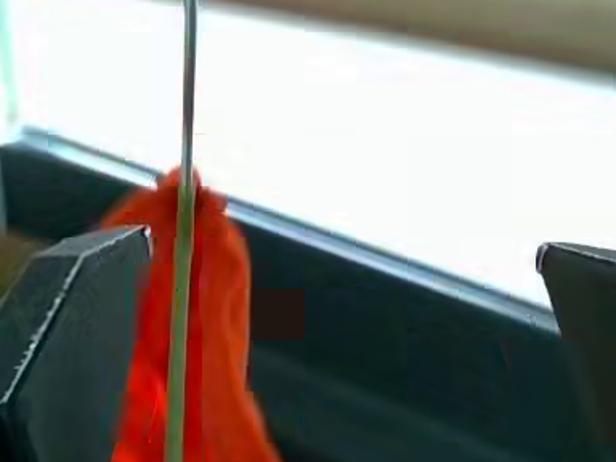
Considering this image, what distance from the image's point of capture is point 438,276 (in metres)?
0.829

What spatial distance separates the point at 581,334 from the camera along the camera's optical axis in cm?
9.5

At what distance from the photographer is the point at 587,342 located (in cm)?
9.3

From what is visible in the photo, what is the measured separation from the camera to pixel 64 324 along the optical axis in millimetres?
70

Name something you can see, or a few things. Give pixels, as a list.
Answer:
- wire hanger (188, 146)

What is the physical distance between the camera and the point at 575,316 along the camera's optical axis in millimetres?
97

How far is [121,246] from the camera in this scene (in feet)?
0.303

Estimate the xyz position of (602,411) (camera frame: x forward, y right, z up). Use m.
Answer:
(0.089, 0.041, -0.025)

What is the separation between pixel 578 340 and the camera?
96mm

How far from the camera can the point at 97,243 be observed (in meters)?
0.087
